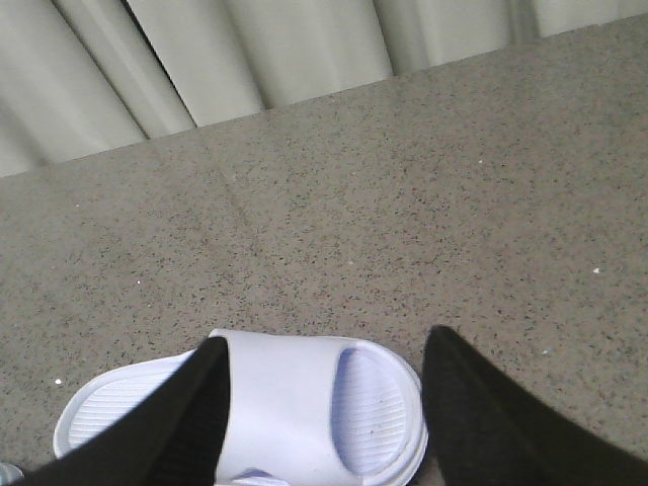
Query: Quick one: the surface at column 333, row 194 nearer the lens than the surface at column 409, row 27? True or false?
Result: True.
Query: I want to know how far the surface at column 333, row 194 is from the surface at column 378, row 443.
Result: Roughly 24.8 centimeters.
Query: the depth at the surface at column 407, row 461?
Result: Roughly 24.5 centimeters.
Query: Checking: how far is the surface at column 266, row 93 from my camera right now?
Result: Roughly 63.8 centimeters.
Query: Please estimate how far the surface at column 224, row 207 lies from the surface at column 407, row 461.
Result: Roughly 32.4 centimeters.
Query: Tell me which of the surface at column 224, row 207 and the surface at column 35, row 227 sits nearer to the lens.
Result: The surface at column 224, row 207.
Query: Give the 3D distance separating the surface at column 35, row 227 and the surface at column 409, row 27.
Result: Roughly 49.1 centimeters.
Query: Estimate depth: the surface at column 378, row 443.
Result: Roughly 26.4 centimeters.
